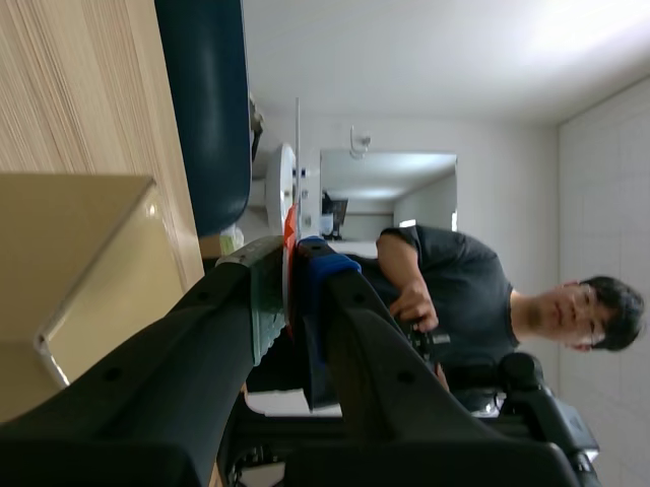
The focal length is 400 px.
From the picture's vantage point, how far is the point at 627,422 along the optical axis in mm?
2172

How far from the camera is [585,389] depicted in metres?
2.482

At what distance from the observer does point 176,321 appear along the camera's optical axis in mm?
78

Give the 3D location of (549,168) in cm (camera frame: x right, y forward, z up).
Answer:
(150.4, 271.2, 49.7)

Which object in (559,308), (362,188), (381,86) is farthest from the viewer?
(362,188)

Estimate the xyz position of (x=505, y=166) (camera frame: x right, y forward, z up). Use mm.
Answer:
(1197, 2724, 511)

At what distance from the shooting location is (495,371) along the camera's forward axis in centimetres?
103.3

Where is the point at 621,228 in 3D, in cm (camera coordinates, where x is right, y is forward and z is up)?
(161.9, 219.3, 6.8)

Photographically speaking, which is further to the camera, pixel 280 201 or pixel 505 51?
pixel 280 201

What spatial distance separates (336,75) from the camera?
2155 mm

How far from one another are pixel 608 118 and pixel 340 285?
279.7 cm

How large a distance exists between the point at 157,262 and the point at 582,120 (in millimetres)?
2947

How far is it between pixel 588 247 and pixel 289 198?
189.7cm

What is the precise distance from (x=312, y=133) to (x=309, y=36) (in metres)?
1.010

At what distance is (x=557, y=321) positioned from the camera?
3.604 ft

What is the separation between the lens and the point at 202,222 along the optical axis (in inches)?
24.03

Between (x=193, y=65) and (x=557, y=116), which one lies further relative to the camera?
(x=557, y=116)

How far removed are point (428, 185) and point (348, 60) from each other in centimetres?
141.6

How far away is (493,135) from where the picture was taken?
272.5 cm

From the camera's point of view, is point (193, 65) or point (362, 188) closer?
point (193, 65)

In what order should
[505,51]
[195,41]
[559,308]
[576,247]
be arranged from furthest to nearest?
[576,247], [505,51], [559,308], [195,41]

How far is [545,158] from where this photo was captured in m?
2.713

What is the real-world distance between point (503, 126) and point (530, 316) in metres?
1.961
